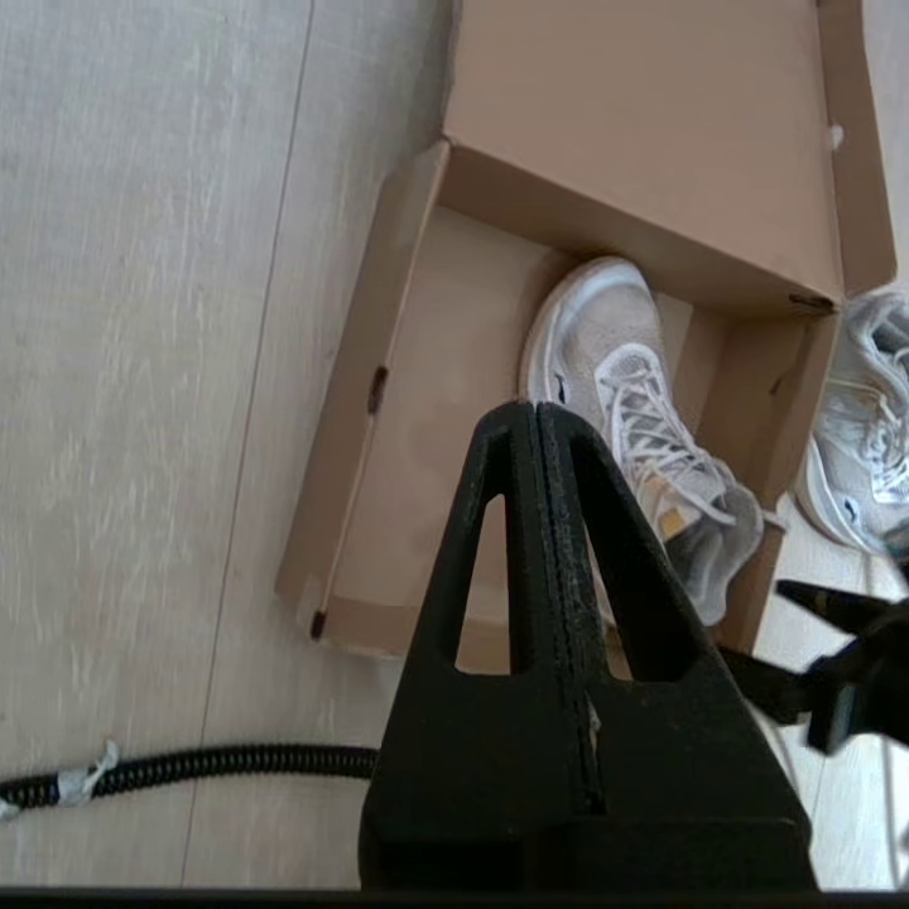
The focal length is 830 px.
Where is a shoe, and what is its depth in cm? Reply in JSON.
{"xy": [594, 349], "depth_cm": 60.8}
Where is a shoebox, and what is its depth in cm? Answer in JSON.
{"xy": [660, 136], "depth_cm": 56.2}
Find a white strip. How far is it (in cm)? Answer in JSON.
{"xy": [77, 780], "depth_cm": 54.2}
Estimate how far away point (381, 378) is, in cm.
49.0
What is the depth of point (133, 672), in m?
0.568
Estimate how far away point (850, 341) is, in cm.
63.8
